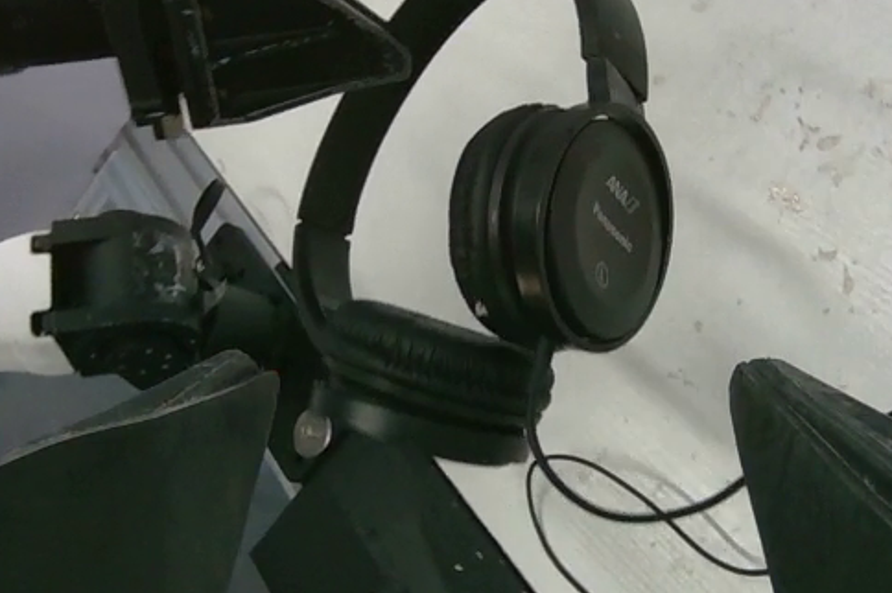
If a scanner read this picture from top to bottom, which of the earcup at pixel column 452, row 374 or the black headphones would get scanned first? the black headphones
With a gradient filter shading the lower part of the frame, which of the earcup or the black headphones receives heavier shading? the earcup
